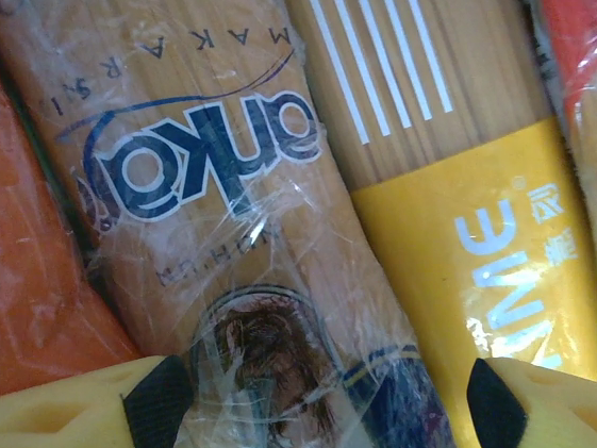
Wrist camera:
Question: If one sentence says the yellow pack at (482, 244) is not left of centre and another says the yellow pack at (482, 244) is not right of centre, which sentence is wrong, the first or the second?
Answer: The second.

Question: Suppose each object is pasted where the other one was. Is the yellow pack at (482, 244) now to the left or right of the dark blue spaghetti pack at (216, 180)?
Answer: Left.

